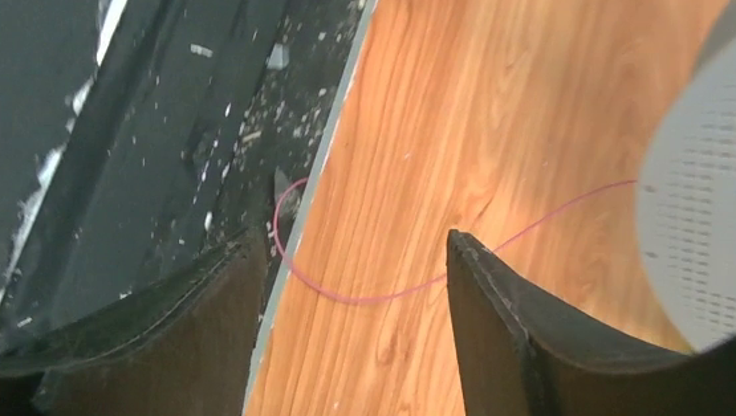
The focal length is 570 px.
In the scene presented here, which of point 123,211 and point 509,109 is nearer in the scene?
point 123,211

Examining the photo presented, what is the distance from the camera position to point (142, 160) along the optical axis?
227mm

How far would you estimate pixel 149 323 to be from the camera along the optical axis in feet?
0.284

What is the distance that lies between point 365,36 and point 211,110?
0.270 ft

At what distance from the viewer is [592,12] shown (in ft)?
1.058

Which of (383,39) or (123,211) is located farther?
(383,39)

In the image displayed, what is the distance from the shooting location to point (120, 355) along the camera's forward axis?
72mm

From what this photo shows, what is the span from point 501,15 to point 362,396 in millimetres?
206

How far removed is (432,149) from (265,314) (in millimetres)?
112

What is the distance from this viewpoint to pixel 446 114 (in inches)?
11.17

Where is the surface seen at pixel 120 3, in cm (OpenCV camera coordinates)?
(-9.8, -8.1, 22.2)

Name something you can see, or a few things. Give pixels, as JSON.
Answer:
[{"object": "cable", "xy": [371, 301]}]

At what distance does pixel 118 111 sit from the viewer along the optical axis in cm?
22.3

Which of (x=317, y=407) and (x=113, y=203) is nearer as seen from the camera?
(x=113, y=203)

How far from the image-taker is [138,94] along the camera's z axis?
0.227 m

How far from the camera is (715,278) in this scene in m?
0.185

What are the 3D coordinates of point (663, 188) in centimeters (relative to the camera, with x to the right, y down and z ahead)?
(9.3, -0.6, 17.7)

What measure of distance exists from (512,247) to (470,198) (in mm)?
36
